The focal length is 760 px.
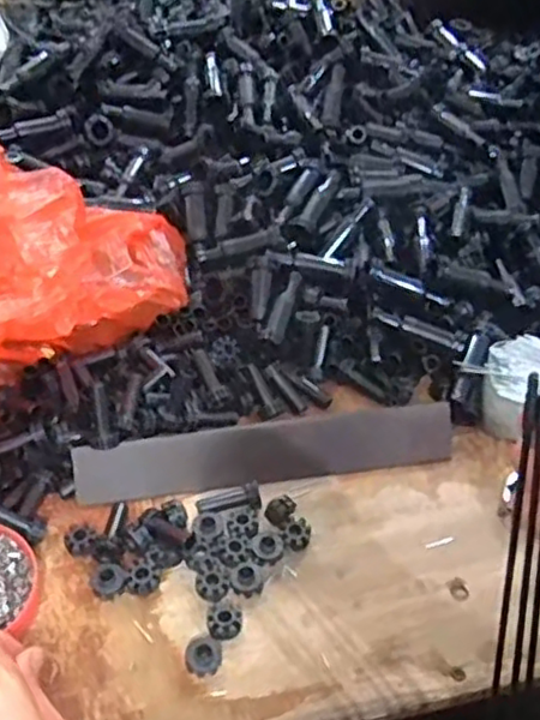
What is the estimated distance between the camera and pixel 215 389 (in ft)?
1.61

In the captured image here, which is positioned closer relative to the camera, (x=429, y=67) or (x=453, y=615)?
(x=453, y=615)

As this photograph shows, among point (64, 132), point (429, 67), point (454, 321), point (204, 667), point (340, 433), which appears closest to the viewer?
point (204, 667)

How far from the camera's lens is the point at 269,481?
480 mm

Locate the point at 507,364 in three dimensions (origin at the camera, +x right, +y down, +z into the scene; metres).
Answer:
(0.160, 0.004, 0.513)

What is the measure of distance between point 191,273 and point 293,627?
0.30 m

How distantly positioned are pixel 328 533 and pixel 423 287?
0.643 feet

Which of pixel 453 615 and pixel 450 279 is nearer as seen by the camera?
pixel 453 615

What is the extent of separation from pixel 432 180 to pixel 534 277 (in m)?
0.12

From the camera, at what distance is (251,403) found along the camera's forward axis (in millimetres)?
510

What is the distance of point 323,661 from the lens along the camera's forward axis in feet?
1.27

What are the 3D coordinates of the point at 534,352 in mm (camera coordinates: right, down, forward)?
(179, -4, 515)

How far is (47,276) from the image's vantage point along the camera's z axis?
1.368 feet

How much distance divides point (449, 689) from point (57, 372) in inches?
12.04

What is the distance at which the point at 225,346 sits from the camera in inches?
20.58

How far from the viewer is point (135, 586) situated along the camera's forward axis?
1.335 feet

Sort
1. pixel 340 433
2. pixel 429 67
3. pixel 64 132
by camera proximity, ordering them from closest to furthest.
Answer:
pixel 340 433 < pixel 64 132 < pixel 429 67

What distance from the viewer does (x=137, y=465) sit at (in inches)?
18.31

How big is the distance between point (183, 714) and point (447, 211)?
42.5 cm

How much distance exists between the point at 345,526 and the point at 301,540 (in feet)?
0.11

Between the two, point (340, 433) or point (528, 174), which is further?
point (528, 174)

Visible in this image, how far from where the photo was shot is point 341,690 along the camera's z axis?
0.38 meters

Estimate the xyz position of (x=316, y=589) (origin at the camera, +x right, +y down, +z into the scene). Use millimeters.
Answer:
(27, 133, 423)
